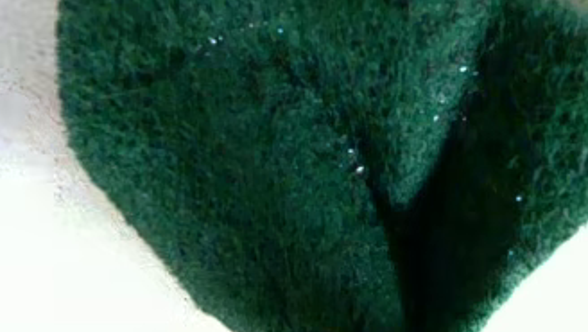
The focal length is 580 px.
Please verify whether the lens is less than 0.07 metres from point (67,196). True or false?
false

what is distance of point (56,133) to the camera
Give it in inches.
approximately 4 inches

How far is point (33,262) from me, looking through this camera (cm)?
approximately 12 centimetres

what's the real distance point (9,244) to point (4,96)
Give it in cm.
approximately 3 centimetres

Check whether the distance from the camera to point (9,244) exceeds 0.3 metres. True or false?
false

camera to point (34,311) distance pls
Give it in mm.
approximately 129 millimetres

